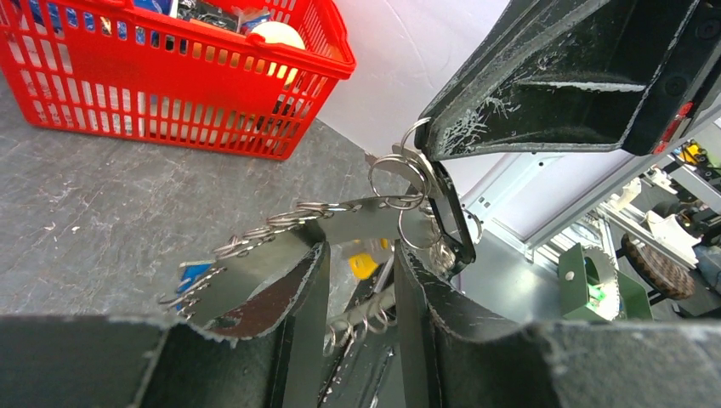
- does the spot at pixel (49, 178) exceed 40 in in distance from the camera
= no
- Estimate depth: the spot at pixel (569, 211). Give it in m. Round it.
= 0.79
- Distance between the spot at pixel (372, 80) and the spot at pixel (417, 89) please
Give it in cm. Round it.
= 10
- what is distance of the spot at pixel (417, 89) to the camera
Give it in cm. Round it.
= 77
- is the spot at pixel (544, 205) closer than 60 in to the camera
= yes
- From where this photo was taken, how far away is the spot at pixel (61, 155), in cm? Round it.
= 51
